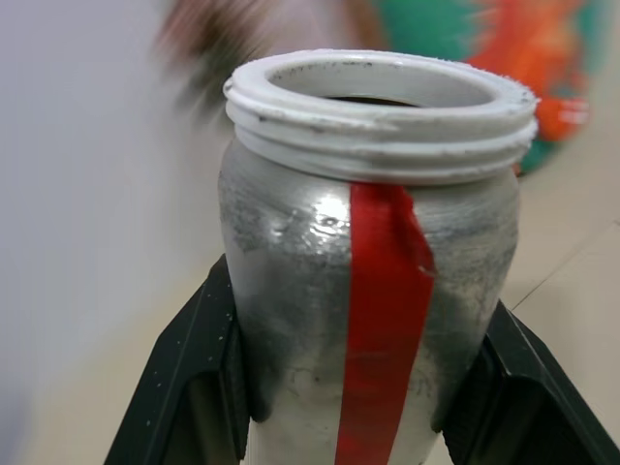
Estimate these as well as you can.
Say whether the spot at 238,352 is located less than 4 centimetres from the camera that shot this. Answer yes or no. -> No
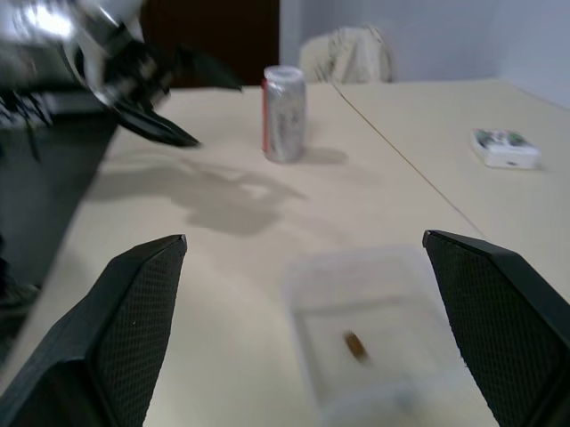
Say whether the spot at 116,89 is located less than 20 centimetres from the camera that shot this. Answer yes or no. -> No
